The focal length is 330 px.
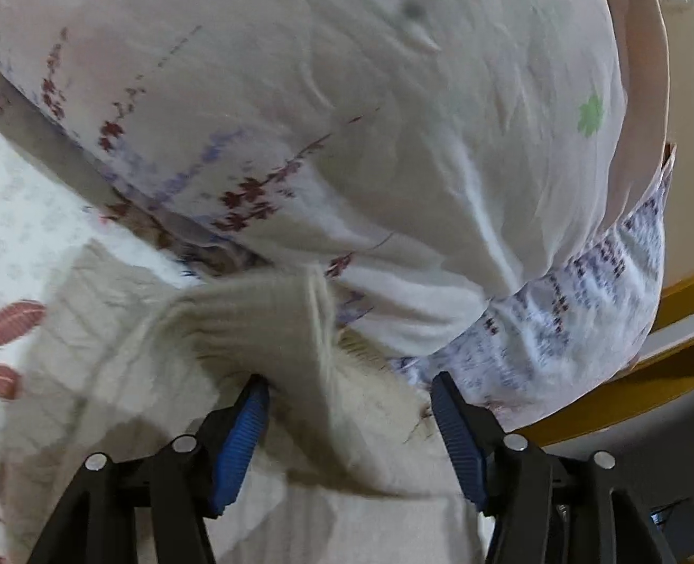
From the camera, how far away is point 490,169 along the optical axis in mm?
122

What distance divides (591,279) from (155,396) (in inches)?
15.68

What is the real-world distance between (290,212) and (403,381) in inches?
8.89

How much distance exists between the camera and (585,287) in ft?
0.961

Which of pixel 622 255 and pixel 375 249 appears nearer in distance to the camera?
pixel 375 249

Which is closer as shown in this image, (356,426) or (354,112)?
(354,112)

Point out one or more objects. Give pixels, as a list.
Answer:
- cream sweater (258, 325)

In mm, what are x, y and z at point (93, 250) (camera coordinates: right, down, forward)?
(-108, -15, 107)

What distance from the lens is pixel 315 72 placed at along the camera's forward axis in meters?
0.086

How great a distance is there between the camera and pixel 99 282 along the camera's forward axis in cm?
10.9

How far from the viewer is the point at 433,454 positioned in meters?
0.317

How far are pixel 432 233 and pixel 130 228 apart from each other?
0.494 ft

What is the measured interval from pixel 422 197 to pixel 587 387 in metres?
0.518

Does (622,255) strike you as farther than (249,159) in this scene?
Yes

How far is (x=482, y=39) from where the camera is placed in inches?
3.07

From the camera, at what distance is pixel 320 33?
0.076 meters

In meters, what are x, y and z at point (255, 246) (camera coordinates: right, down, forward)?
(-0.044, -0.017, 0.151)

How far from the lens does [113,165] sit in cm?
11.0
